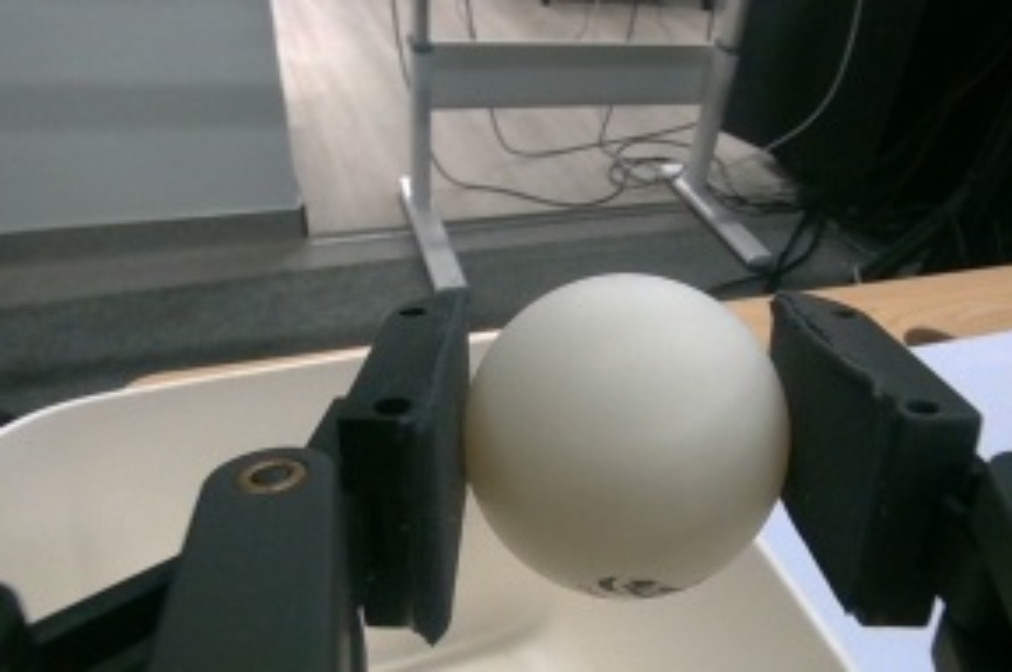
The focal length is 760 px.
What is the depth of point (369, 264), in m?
1.75
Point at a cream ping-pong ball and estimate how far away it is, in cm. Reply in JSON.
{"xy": [625, 428], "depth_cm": 9.9}
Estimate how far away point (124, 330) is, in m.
1.47
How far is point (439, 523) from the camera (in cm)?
8.7
